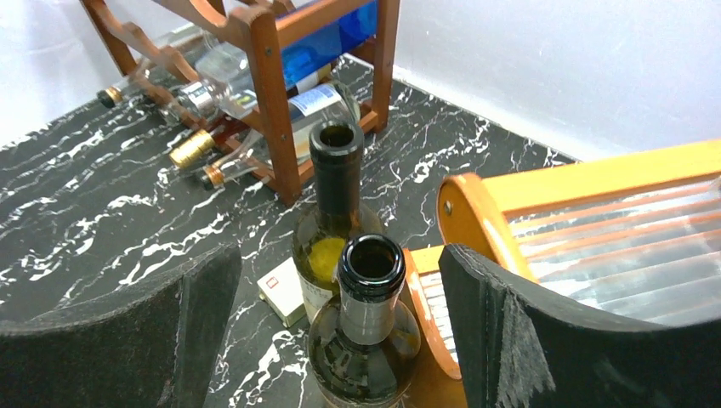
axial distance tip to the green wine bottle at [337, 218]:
0.063 meters
